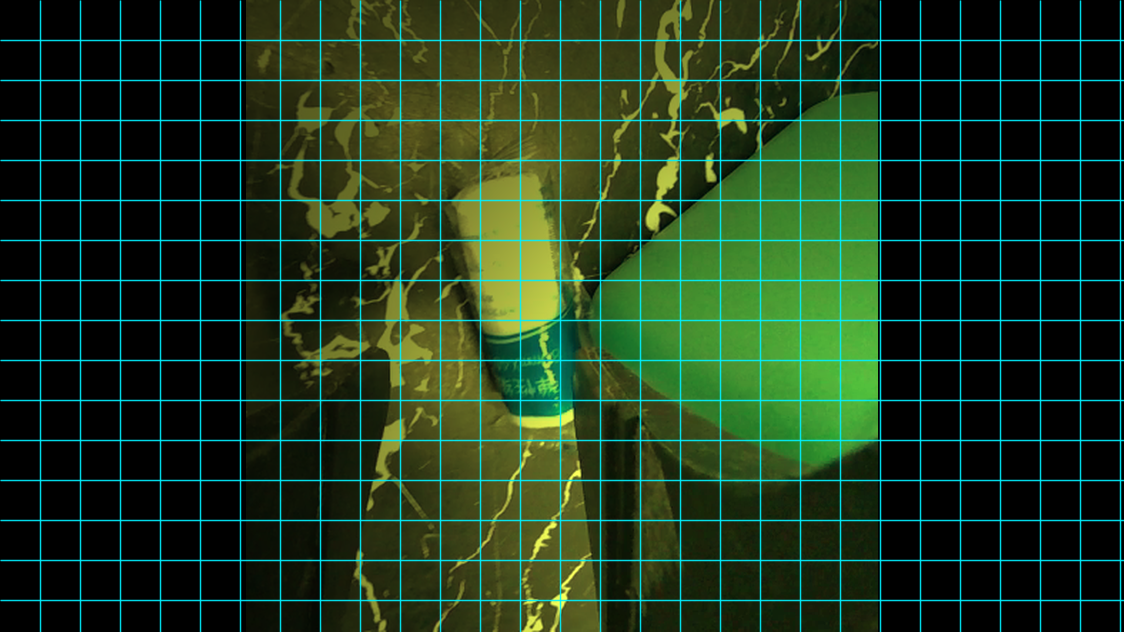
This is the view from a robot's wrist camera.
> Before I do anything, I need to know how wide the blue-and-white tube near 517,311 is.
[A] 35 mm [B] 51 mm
[A]
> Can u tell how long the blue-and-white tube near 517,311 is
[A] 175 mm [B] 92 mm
[B]
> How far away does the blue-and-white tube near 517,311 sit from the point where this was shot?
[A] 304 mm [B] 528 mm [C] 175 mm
[C]
